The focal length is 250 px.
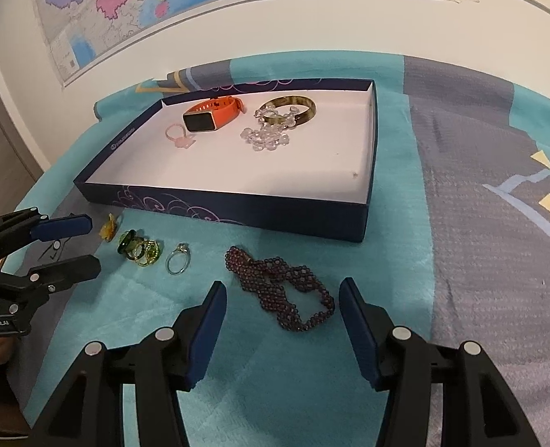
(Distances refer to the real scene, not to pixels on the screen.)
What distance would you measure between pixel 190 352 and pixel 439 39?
0.394 meters

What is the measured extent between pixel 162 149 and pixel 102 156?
0.082 meters

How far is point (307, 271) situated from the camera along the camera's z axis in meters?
0.133

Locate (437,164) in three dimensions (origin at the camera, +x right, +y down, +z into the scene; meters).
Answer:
(0.130, -0.048, 0.169)

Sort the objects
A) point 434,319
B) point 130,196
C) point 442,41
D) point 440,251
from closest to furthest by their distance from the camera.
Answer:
1. point 434,319
2. point 440,251
3. point 130,196
4. point 442,41

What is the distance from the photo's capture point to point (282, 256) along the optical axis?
14.6cm

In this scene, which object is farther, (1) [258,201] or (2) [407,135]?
(2) [407,135]

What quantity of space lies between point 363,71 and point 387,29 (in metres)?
0.074

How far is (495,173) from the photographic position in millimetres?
148

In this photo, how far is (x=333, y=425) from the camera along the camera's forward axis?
3.27 inches

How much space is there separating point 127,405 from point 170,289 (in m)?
0.082

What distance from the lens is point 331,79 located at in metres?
0.236

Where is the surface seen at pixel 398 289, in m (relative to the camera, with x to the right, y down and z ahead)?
(0.064, 0.035, 0.118)

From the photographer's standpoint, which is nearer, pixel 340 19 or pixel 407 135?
pixel 407 135

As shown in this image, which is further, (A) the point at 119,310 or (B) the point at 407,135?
(B) the point at 407,135

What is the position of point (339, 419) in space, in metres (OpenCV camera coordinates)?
(0.028, 0.087, 0.084)

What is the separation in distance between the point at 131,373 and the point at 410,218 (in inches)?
6.49

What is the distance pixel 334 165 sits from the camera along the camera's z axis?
0.188m

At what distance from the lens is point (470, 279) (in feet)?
0.356

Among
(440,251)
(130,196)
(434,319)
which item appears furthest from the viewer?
(130,196)

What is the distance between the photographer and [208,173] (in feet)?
0.701

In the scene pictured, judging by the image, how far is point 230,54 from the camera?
336mm

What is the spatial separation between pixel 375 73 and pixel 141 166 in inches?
12.26
